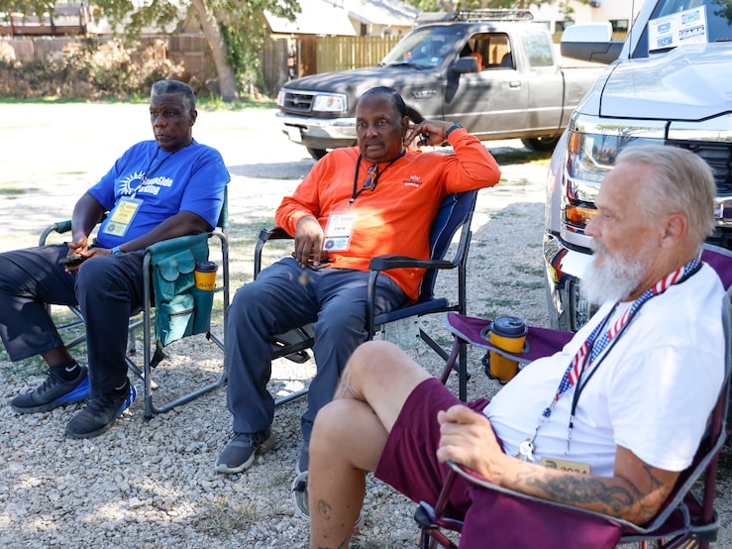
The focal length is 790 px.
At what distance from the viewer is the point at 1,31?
1461 inches

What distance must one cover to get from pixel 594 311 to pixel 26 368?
3.25 meters

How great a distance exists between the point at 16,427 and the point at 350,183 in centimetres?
202

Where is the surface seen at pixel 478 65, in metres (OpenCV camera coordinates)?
(1.62, -2.99, 11.27)

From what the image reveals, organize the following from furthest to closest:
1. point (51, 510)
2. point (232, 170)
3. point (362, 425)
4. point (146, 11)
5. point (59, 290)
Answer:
point (146, 11)
point (232, 170)
point (59, 290)
point (51, 510)
point (362, 425)

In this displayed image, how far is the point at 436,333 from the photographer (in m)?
5.06

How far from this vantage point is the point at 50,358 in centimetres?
397

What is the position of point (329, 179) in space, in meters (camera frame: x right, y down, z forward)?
(-0.19, -0.49, 4.08)

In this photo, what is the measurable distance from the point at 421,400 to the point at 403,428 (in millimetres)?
93

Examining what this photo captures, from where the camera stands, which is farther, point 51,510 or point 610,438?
point 51,510

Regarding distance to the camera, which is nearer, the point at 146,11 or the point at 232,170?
the point at 232,170

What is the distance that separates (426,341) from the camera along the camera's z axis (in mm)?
3927

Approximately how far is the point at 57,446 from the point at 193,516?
0.95 metres

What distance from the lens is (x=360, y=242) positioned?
3770 mm

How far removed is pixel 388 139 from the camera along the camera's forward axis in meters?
3.83

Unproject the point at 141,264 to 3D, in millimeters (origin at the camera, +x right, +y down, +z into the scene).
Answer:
(-1089, -50, 3821)

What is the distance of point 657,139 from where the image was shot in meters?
2.91

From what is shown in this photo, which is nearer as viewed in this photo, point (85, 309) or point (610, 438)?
point (610, 438)

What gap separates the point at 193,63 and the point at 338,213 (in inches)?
950

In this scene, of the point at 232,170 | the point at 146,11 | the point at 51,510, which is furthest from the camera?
the point at 146,11

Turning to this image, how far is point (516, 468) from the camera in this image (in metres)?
1.87

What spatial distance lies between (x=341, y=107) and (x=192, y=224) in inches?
264

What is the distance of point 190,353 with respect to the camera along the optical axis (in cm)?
475
